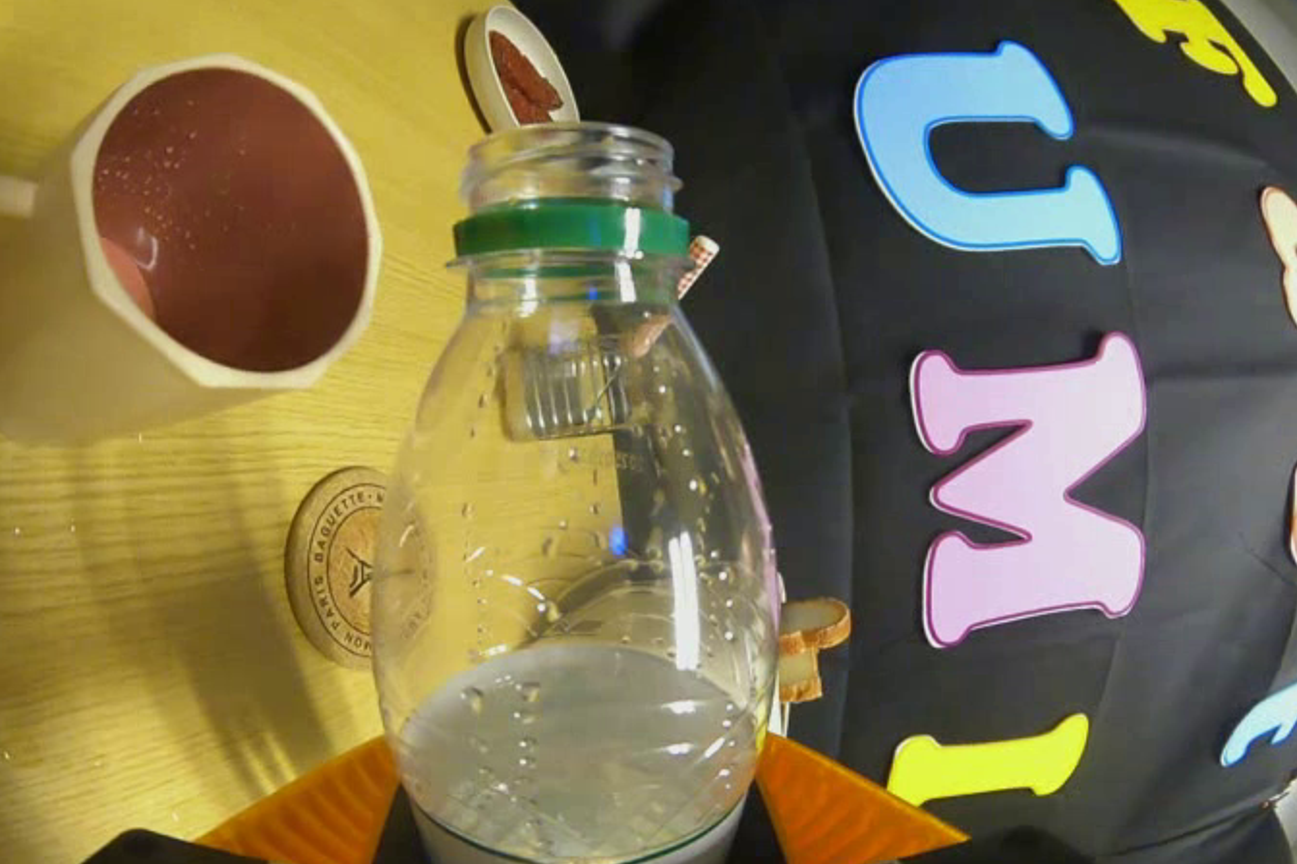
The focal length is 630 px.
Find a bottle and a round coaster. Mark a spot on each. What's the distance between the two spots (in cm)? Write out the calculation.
Bottle: at (576, 557), depth ≈ 7.9 cm
Round coaster: at (337, 563), depth ≈ 24.1 cm
Offset in the image plane ≈ 10.6 cm
Depth offset = 24.1 − 7.9 = 16.2 cm
Distance = √(offset in the image plane² + depth offset²) = √(10.6² + 16.2²) = 19.4 cm
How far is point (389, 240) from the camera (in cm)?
33.7
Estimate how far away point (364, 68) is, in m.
0.319
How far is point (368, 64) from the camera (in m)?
0.322
